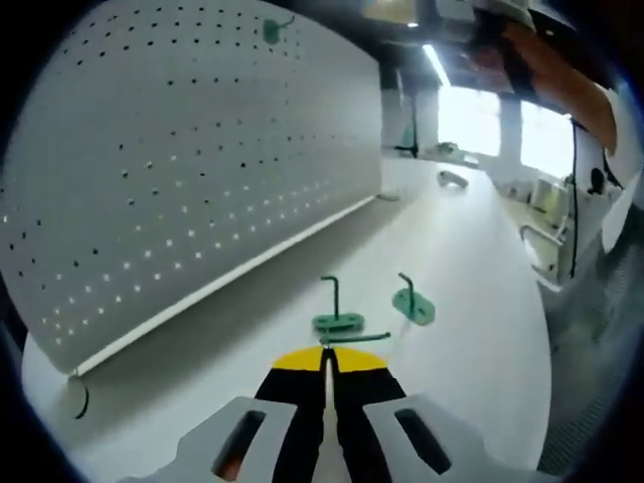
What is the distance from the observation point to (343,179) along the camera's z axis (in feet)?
1.268

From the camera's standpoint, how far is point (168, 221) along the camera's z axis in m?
0.161

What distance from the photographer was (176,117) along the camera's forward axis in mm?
134

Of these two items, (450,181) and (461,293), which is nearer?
(461,293)

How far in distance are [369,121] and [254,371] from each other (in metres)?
0.488

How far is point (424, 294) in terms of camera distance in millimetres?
204

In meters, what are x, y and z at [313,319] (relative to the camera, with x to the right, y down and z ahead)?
(-0.010, 0.064, 0.178)

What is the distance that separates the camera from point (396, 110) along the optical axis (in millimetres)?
3899

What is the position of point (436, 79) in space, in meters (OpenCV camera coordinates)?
(2.536, -3.787, 3.265)

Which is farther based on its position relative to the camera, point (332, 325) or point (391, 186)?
point (391, 186)

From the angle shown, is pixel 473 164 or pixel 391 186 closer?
pixel 391 186

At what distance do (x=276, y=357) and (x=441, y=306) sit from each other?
16.1 centimetres

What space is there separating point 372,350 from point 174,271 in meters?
0.200

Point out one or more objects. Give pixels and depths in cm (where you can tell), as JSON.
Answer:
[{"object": "white table", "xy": [473, 262], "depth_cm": 24.7}, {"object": "thin green hook", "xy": [354, 338], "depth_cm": 16.1}, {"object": "small green hook plate", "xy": [271, 30]}, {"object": "white pegboard", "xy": [191, 151], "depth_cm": 16.0}]

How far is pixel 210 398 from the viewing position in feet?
0.356

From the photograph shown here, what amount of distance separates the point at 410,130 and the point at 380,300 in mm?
2184

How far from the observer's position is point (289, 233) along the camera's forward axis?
30.7 centimetres

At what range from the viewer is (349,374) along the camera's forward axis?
7.3 cm
